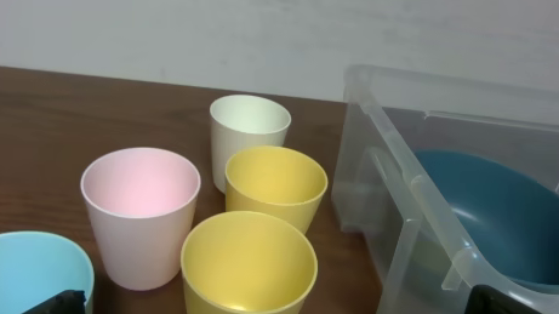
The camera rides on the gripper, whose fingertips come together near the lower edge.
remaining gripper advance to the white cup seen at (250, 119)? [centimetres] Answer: Around 30.1 centimetres
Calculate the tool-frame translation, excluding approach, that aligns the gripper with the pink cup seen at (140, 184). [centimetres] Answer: Left: 9.6 centimetres and down: 6.8 centimetres
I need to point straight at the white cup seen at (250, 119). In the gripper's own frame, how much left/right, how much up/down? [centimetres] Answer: Left: 1.8 centimetres and down: 5.5 centimetres
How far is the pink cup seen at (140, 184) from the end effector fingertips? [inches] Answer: Around 8.7 inches
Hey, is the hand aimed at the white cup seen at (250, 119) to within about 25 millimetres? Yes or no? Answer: No
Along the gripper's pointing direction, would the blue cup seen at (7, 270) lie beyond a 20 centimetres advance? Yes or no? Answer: No
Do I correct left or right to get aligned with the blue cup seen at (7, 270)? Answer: Left
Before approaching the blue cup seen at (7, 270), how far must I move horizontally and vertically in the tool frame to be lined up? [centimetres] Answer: Left: 13.8 centimetres and down: 6.8 centimetres
